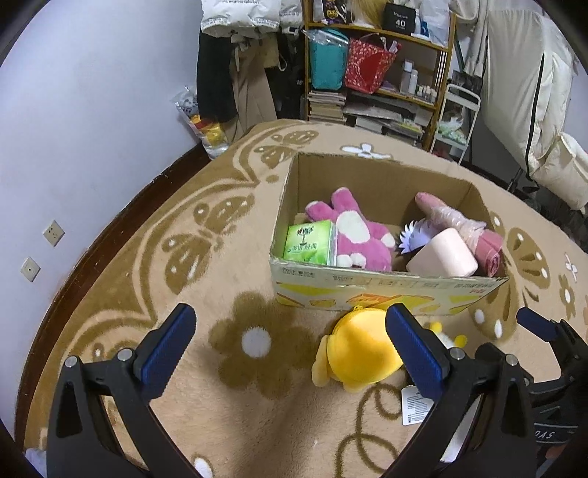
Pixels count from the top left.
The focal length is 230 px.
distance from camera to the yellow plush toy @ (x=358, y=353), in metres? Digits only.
0.182
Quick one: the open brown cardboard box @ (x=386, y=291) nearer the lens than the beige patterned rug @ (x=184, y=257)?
yes
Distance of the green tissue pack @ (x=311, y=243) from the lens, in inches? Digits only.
9.1
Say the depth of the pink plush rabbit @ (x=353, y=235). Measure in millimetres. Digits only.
247
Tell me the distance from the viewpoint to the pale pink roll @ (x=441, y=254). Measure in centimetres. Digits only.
17.9
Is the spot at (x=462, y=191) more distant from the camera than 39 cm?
no
